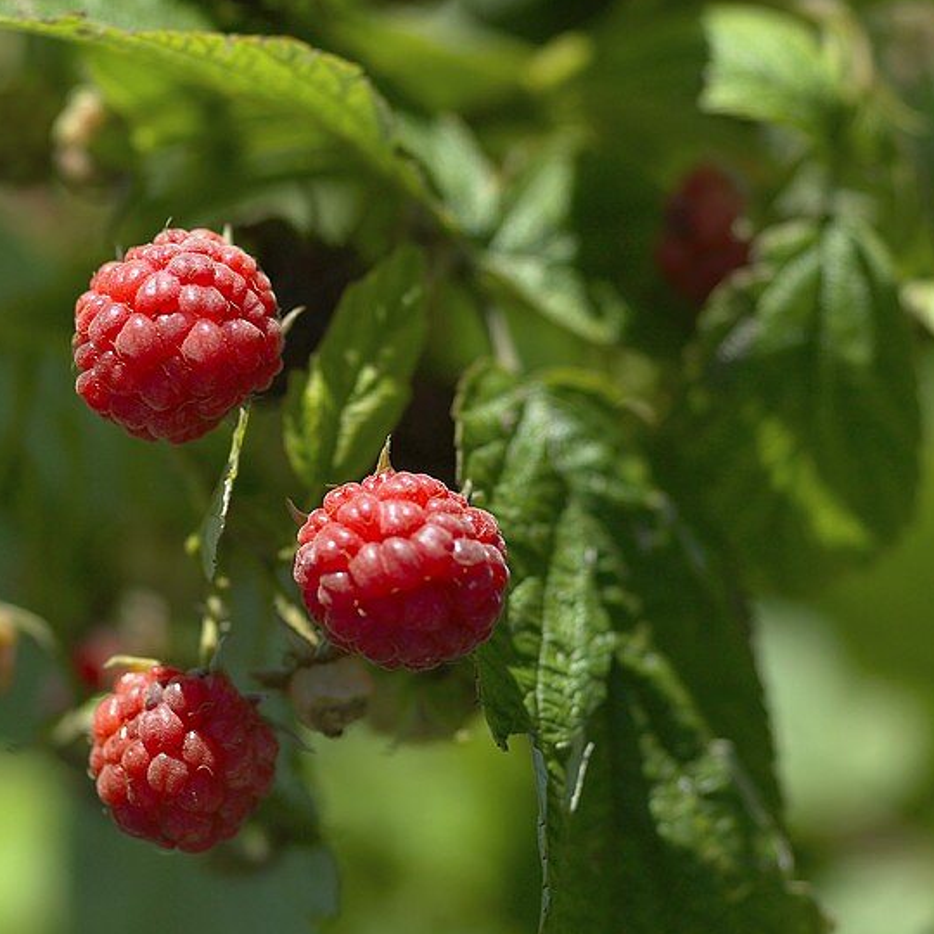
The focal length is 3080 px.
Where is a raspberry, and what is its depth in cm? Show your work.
Position in the image: (403, 571)
Endpoints: (300, 530), (502, 609)
Size in the image = sqrt((502 - 300)^2 + (609 - 530)^2) = 217 px
Actual size: about 1.6 cm
Depth = focal length * actual size / size in the image = 3080 * 1.6 / 217 = 22.7 cm
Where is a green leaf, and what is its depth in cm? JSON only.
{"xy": [630, 777], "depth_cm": 25.3}
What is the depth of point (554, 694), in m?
0.25
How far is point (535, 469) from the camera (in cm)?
25.6
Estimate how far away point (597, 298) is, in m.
0.28
